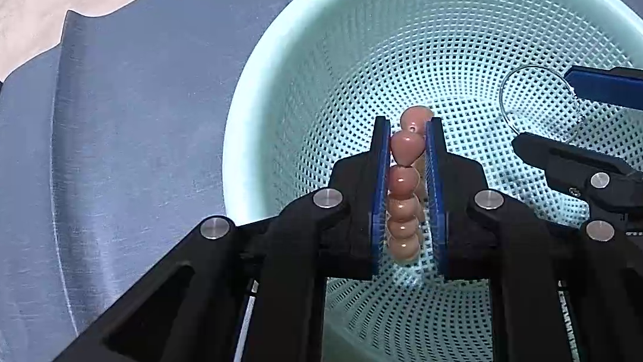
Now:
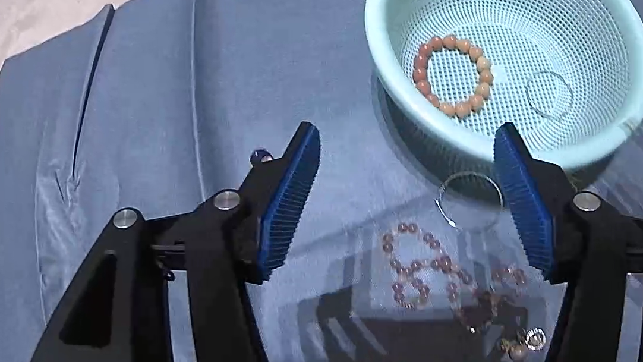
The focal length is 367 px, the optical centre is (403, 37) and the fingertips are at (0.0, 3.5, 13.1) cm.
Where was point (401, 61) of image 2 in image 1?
[312, 175]
